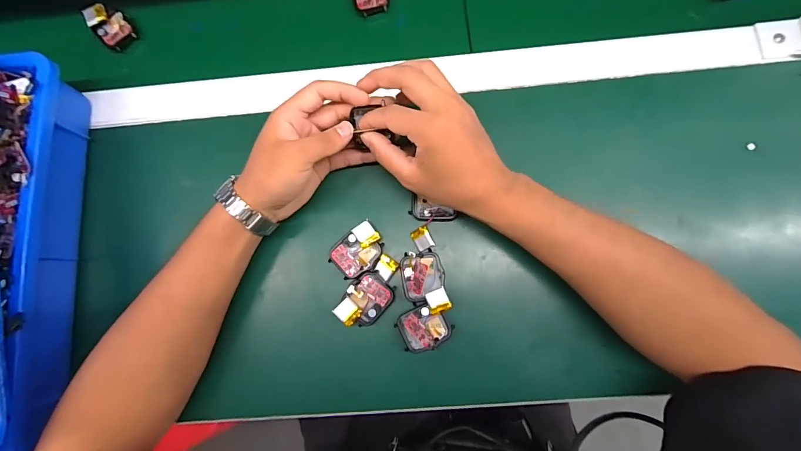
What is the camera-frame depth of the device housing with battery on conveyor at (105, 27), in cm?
40.8
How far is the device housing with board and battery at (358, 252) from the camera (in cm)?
34.9
